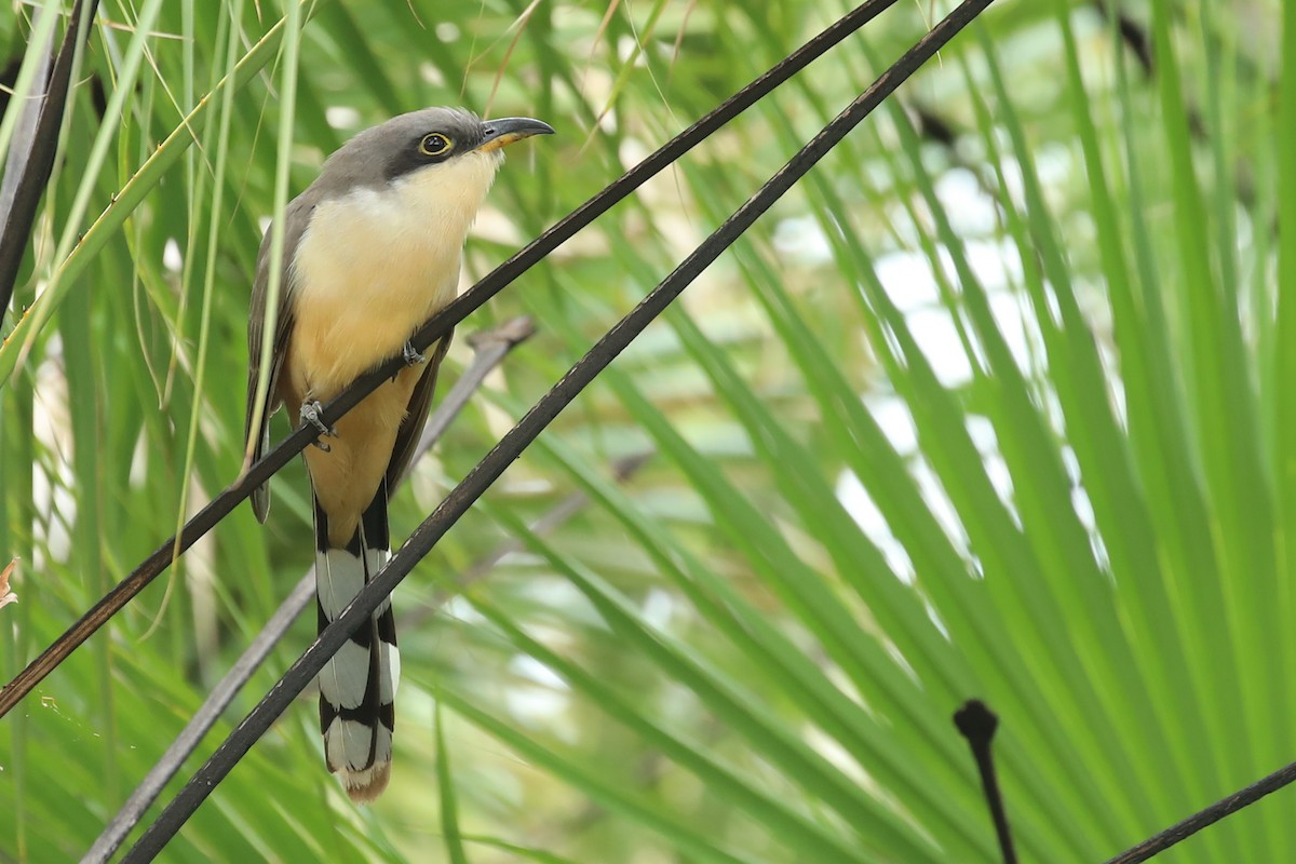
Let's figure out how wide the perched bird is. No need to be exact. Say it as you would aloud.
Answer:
seven centimetres
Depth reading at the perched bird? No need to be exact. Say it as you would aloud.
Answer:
eighty-four centimetres
